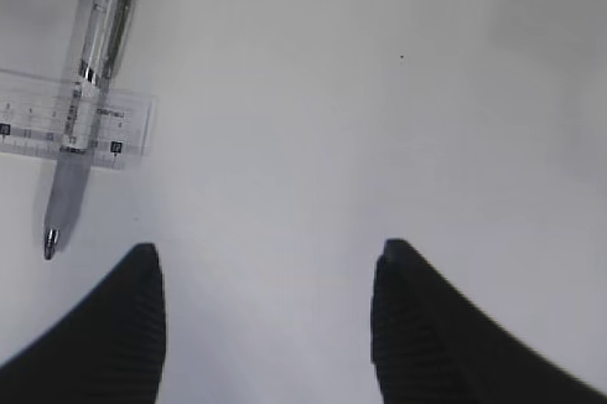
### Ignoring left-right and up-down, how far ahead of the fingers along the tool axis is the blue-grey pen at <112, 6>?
0.181 m.

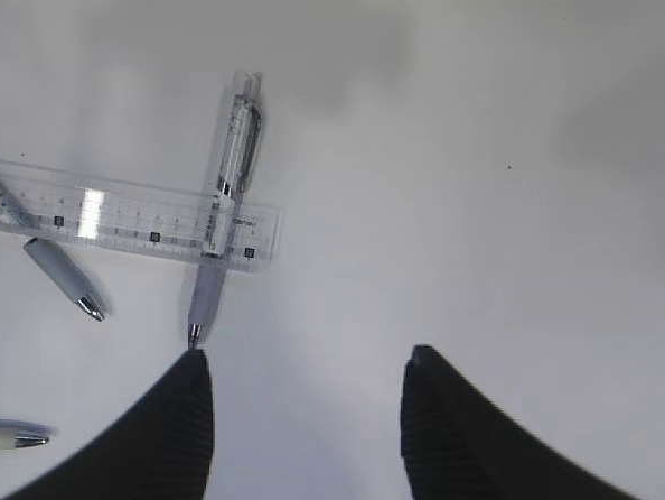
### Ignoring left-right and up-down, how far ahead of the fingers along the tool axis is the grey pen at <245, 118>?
0.187 m.

